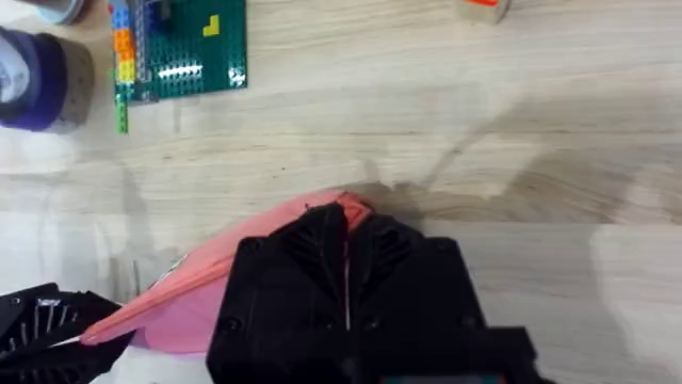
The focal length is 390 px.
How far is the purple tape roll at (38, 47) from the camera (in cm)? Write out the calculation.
Actual span ≈ 9.1 cm
Edge pixels: (32, 129), (35, 35)
Span in pixels = √((35 − 32)² + (129 − 35)²) = 94 px
Distance = focal length × actual span ÷ span in pixels = 390 × 9.1 ÷ 94 = 37.8 cm
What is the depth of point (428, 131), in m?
0.276
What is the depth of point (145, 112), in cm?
38.3
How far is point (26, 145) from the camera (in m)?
0.458
